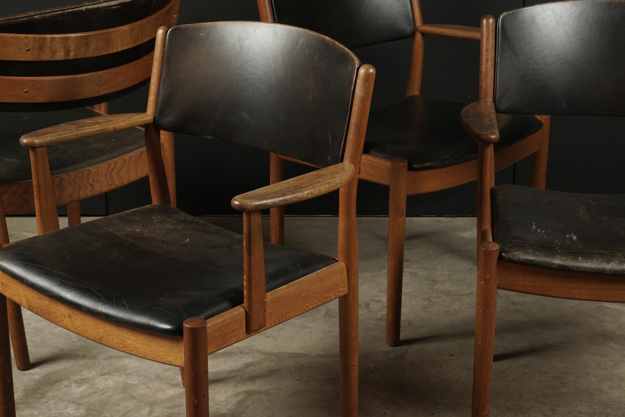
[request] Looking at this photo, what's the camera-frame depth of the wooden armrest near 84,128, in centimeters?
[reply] About 210.5 cm
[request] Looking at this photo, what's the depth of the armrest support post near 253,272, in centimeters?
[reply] About 182.4 cm
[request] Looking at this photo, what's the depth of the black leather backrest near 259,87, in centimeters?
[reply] About 217.1 cm
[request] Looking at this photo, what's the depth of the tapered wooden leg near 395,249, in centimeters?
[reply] About 247.8 cm
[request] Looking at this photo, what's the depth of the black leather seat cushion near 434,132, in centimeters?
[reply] About 256.9 cm
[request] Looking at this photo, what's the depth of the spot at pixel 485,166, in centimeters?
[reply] About 223.2 cm
